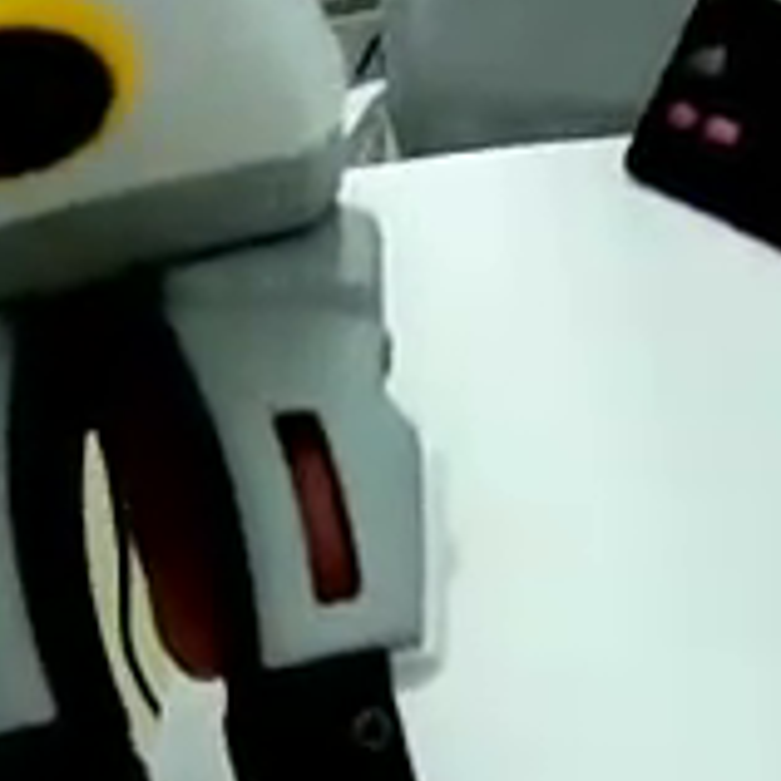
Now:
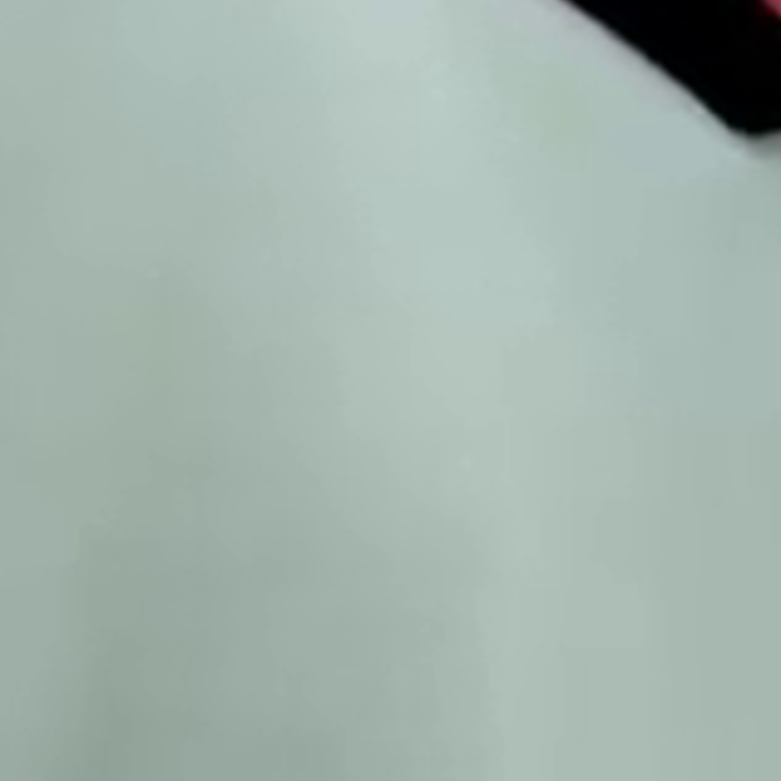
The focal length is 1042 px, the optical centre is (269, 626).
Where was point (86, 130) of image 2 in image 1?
[480, 370]
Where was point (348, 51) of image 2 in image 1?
[635, 299]
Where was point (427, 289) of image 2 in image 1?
[758, 451]
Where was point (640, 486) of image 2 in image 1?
out of view
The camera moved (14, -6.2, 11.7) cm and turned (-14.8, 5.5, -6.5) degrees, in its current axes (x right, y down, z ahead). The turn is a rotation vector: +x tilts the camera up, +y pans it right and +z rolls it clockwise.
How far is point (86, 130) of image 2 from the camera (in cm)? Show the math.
In image 1: (480, 370)
Lens distortion: too large to triangulate
Estimated depth ≈ 32.4 cm
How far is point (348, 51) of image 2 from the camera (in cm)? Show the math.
In image 1: (635, 299)
Lens distortion: too large to triangulate
Estimated depth ≈ 33.7 cm
